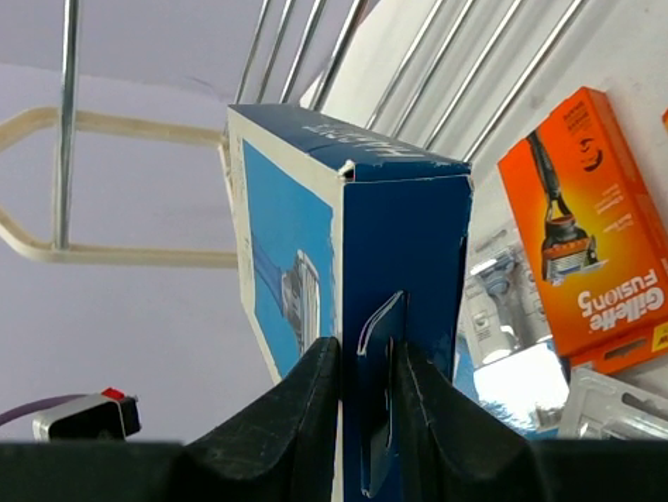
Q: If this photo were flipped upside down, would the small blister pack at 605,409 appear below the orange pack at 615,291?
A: no
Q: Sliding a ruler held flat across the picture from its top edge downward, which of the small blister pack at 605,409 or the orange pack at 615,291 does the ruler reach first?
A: the orange pack
